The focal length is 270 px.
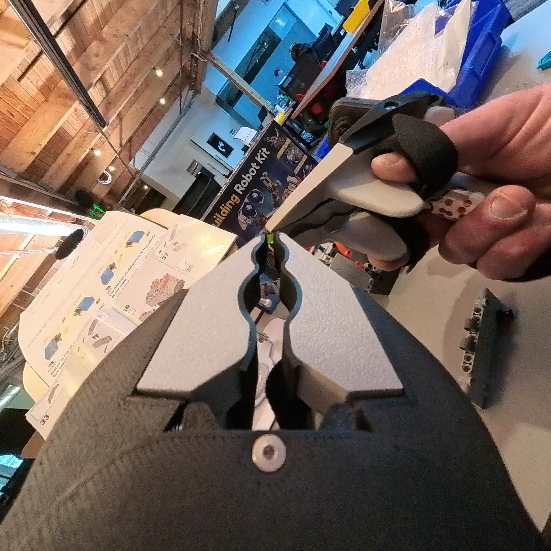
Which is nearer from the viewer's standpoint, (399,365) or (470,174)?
(399,365)

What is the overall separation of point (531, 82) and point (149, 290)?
0.579 meters

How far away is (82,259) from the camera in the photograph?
1.663ft

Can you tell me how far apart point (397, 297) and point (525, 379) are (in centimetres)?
14.2

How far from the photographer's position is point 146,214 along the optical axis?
1.590 feet

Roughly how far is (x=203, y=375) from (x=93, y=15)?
5315mm

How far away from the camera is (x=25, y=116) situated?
3477 millimetres

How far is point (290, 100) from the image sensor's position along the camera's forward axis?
423.0cm

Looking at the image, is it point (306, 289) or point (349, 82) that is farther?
point (349, 82)

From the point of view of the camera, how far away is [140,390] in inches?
2.53

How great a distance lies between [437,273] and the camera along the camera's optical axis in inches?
11.67

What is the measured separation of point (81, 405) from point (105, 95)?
21.071 ft

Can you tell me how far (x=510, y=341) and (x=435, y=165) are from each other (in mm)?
161

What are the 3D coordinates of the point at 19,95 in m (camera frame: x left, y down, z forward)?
(3.132, -2.210, 3.187)

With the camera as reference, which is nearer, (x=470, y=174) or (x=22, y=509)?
(x=22, y=509)

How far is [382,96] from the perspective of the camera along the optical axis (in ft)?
1.524

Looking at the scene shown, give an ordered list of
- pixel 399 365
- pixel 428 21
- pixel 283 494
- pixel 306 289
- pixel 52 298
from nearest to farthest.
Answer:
pixel 283 494 → pixel 399 365 → pixel 306 289 → pixel 428 21 → pixel 52 298

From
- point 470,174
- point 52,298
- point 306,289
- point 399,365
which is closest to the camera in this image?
point 399,365

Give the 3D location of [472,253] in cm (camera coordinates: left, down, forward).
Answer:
(-11.6, -1.3, 16.1)

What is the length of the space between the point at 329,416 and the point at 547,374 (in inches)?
8.34

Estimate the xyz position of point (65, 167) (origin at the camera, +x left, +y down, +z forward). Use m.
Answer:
(3.792, -1.959, 4.781)

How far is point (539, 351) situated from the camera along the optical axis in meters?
0.194

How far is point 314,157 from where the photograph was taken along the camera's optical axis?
614 mm
